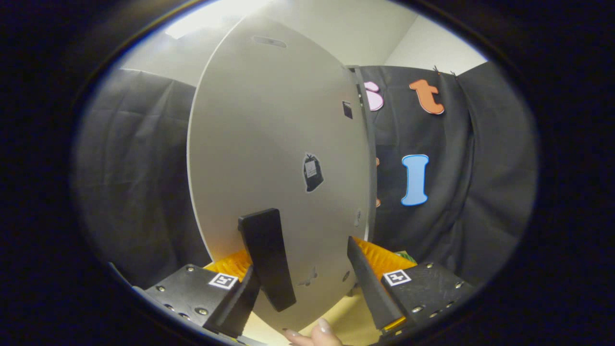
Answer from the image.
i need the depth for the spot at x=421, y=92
21.5in
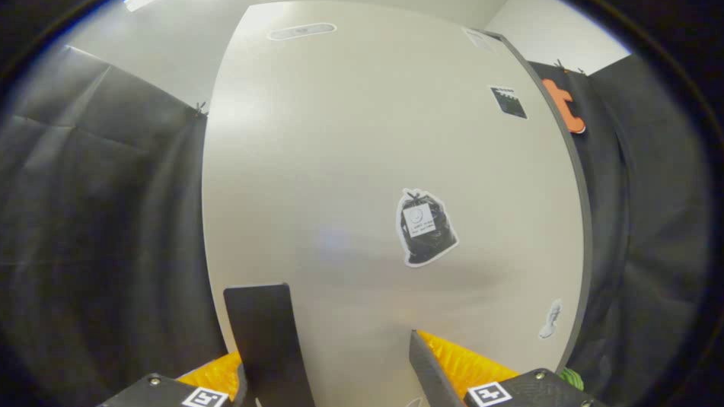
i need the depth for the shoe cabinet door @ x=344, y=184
6.2in
